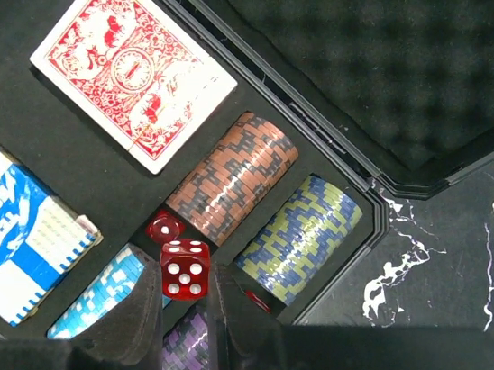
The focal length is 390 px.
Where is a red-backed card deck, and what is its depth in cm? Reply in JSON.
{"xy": [118, 56], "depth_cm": 20.1}
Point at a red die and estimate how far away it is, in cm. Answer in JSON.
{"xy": [184, 260], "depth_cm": 13.3}
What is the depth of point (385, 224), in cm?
22.6
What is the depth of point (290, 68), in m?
0.222
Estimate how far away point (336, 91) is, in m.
0.221
